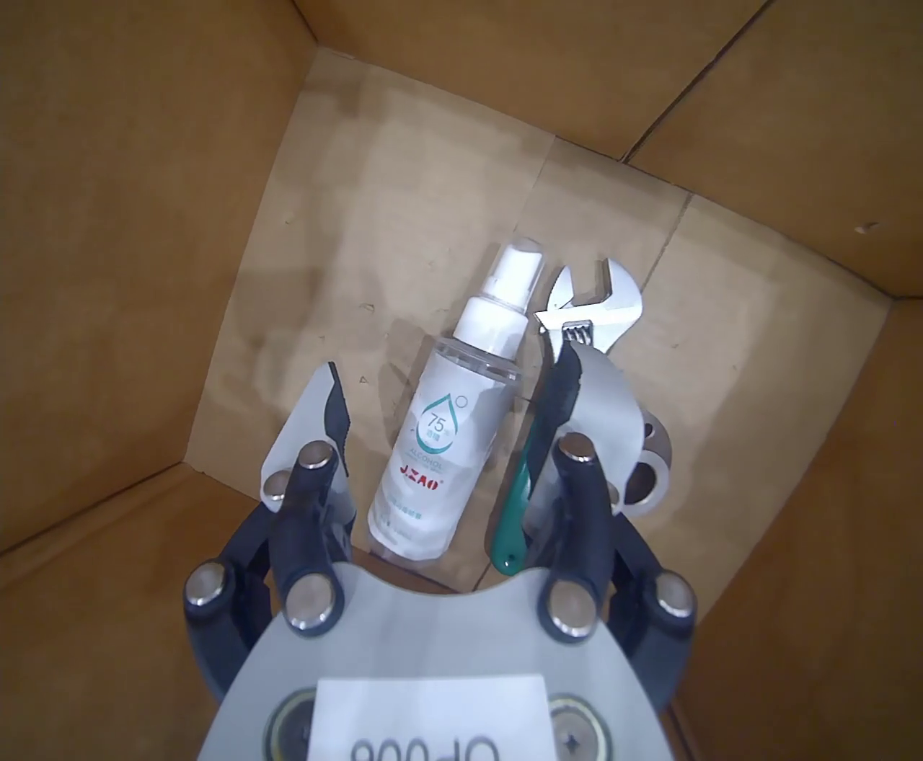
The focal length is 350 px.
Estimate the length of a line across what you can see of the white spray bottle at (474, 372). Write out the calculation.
Actual span ≈ 14.0 cm
Opposite edges: (394, 552), (533, 241)
Apparent span = √((533 - 394)² + (552 - 241)²) = 341 px
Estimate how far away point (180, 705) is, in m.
0.092
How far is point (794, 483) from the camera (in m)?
0.156
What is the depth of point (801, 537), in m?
0.144
